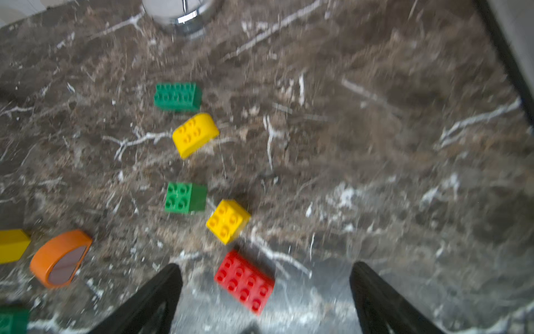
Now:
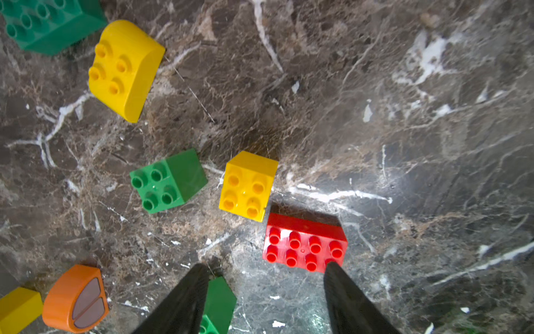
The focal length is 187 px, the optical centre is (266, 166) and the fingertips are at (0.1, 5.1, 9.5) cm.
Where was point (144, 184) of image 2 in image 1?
[174, 191]
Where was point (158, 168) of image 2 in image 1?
[185, 187]
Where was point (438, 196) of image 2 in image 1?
[340, 285]
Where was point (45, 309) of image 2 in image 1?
[37, 254]
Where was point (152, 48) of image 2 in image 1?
[214, 131]
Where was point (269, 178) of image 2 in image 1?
[239, 217]
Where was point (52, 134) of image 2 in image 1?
[133, 143]
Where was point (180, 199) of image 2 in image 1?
[187, 209]
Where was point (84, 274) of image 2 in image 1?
[80, 239]
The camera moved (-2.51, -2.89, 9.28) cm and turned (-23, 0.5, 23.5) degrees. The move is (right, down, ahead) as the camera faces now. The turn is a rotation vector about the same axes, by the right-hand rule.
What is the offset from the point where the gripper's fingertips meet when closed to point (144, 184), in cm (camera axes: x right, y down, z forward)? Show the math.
In image 1: (174, 191)
Lens distortion: small
Without the rotation = (174, 191) rotated by (23, -0.5, -23.5) degrees = (175, 152)
Shift in y = 152 - 184 = -32 px
Pixels from centre = 152 - 166 = -14 px
Depth = (focal length * move down - pixels from centre * move ahead) / shift = (187 * (-2.89) - (-14) * 9.28) / (-32) = (-540.43 - (-129.92)) / (-32) = -410.51 / (-32) = 12.8 cm
Right of the camera = (x - centre x) * depth / focal length = (144 - 266) * 12.8 / 187 = -8.4 cm
Down from the camera = (y - centre y) * depth / focal length = (184 - 166) * 12.8 / 187 = 1.2 cm
From the fingertips = (right, down, depth) - fingertips = (-8.4, 1.2, 12.8) - (0.1, 5.1, 9.5) = (-8.5, -3.9, 3.3) cm
Between the fingers? no
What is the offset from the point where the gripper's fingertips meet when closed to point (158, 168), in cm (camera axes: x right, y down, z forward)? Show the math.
In image 1: (185, 187)
Lens distortion: small
Without the rotation = (185, 187) rotated by (23, -0.5, -23.5) degrees = (183, 144)
Shift in x = 183 - 158 = 25 px
Pixels from centre = 183 - 266 = -83 px
Depth = (focal length * move right - pixels from centre * move ahead) / shift = (187 * (-2.51) - (-83) * 9.28) / 25 = (-469.37 - (-770.24)) / 25 = 300.87 / 25 = 12.0 cm
Right of the camera = (x - centre x) * depth / focal length = (158 - 266) * 12.0 / 187 = -6.9 cm
Down from the camera = (y - centre y) * depth / focal length = (168 - 166) * 12.0 / 187 = 0.1 cm
From the fingertips = (right, down, depth) - fingertips = (-6.9, 0.1, 12.0) - (0.1, 5.1, 9.5) = (-7.0, -5.0, 2.5) cm
Between the fingers? no
